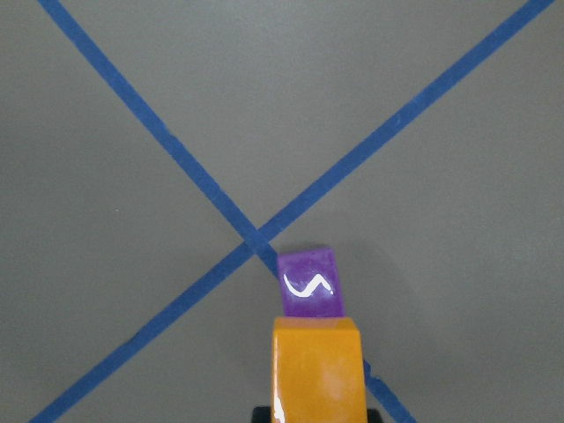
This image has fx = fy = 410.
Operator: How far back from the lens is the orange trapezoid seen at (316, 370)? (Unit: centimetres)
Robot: The camera sees the orange trapezoid seen at (316, 370) at a depth of 15.1 cm.
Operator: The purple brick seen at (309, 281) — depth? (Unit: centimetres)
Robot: In this image, the depth of the purple brick seen at (309, 281) is roughly 21.5 cm.
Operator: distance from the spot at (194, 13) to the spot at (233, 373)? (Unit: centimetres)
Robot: The actual distance between the spot at (194, 13) and the spot at (233, 373) is close to 21.5 cm.
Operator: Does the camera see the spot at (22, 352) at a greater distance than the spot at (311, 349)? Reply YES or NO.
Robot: YES
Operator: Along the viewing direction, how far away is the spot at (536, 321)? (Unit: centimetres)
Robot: Relative to the camera, the spot at (536, 321) sits at a depth of 23.5 cm.
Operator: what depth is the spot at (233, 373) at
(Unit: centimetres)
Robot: From the lens, the spot at (233, 373) is about 24.2 cm away.
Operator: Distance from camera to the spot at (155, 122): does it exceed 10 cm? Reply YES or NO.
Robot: YES
